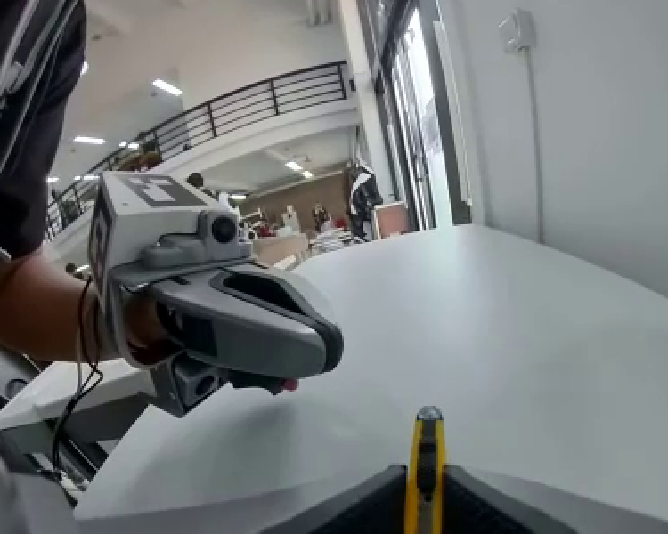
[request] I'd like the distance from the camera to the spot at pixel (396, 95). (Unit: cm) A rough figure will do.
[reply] 283 cm
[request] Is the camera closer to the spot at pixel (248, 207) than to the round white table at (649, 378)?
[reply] No
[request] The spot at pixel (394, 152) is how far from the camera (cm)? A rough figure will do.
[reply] 367 cm
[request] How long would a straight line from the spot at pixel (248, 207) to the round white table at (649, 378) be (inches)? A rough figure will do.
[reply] 243 in
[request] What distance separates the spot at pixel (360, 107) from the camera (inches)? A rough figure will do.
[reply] 151 in
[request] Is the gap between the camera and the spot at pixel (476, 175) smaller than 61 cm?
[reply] No
